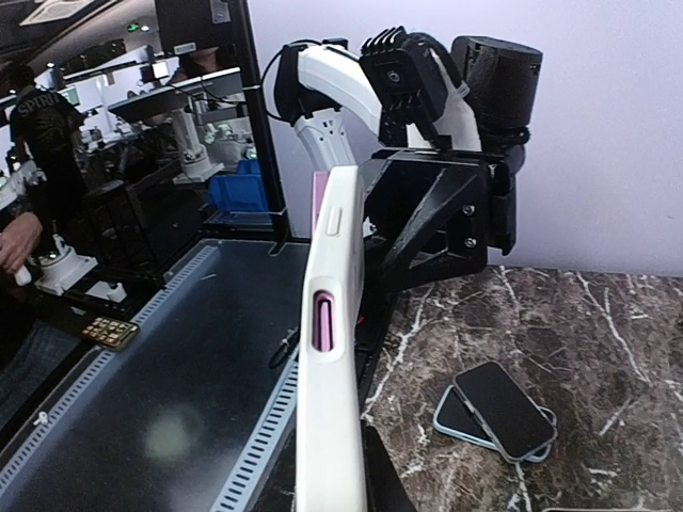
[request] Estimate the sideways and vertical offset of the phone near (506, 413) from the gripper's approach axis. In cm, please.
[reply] Shift 21.1 centimetres right and 24.8 centimetres down.
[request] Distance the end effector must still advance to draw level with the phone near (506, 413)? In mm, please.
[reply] 201 millimetres more.
